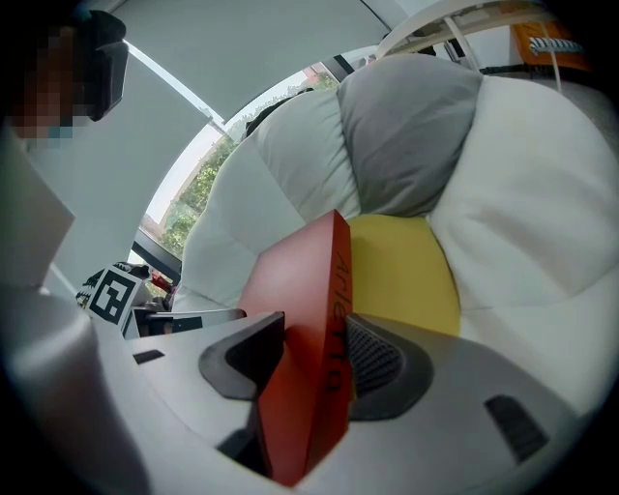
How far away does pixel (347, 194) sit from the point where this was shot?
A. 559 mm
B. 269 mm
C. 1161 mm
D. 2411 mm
B
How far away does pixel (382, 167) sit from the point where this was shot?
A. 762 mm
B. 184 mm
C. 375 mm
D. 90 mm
B
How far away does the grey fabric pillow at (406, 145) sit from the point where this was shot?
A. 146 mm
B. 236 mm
A
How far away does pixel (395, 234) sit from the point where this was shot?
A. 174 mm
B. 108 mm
A
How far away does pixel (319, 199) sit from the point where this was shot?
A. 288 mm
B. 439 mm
A
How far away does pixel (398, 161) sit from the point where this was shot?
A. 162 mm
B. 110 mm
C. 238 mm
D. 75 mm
A
